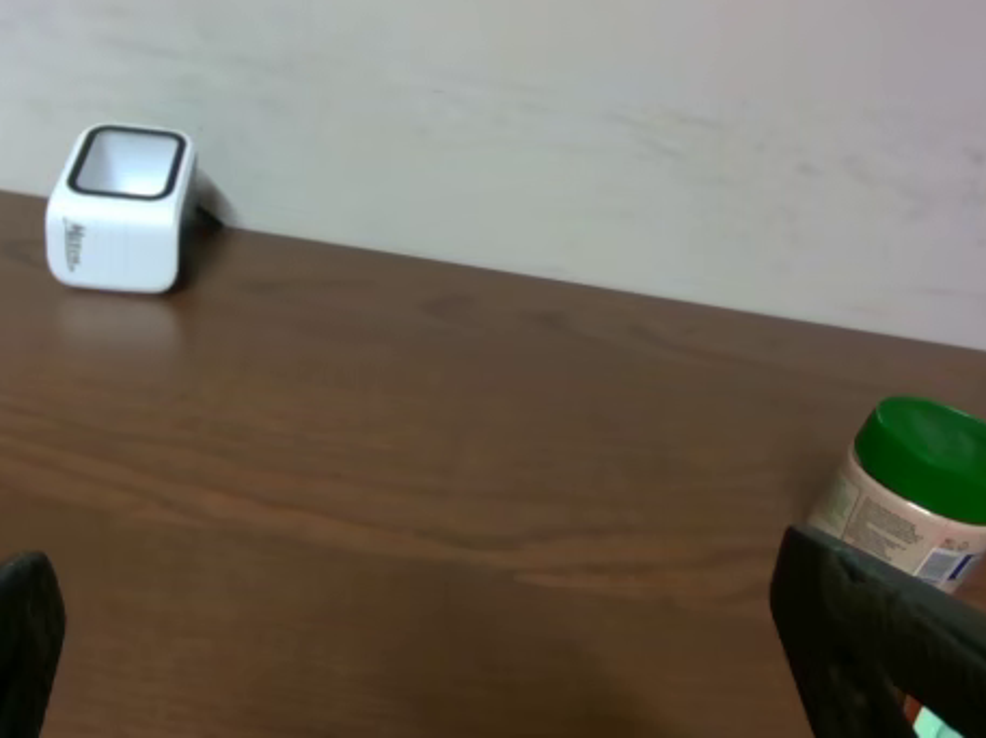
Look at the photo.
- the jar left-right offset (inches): right 9.0
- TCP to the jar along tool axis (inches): 7.1
